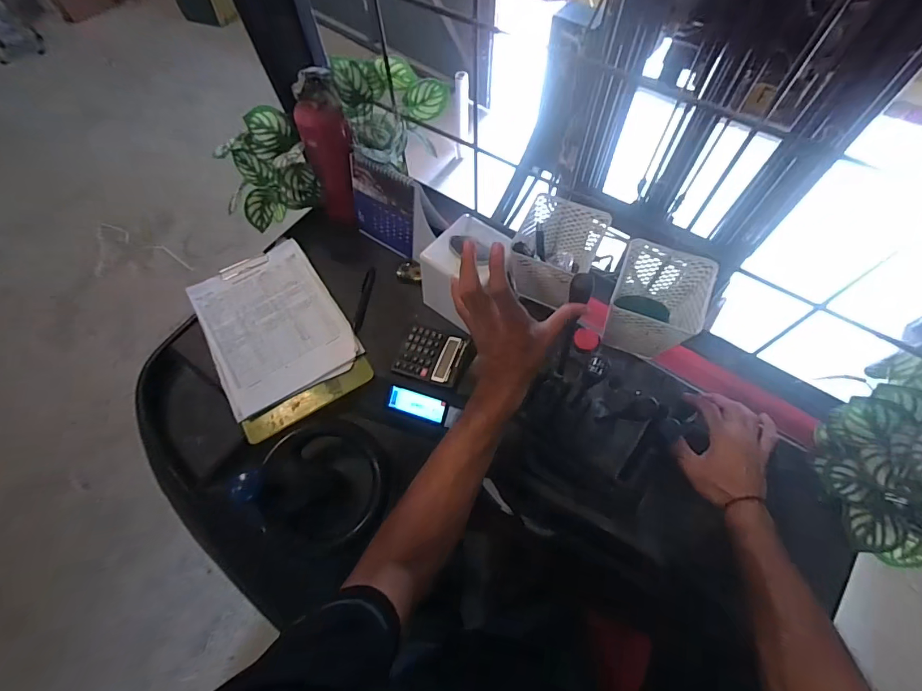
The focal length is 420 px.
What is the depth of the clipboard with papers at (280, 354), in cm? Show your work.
Edge pixels: (237, 262), (315, 411)
Physical size: about 30.2 cm
Size in pixels = sqrt((315 - 237)^2 + (411 - 262)^2) = 168 px
Distance from the camera = focal length * physical size / size in pixels = 420 * 30.2 / 168 = 75.5 cm
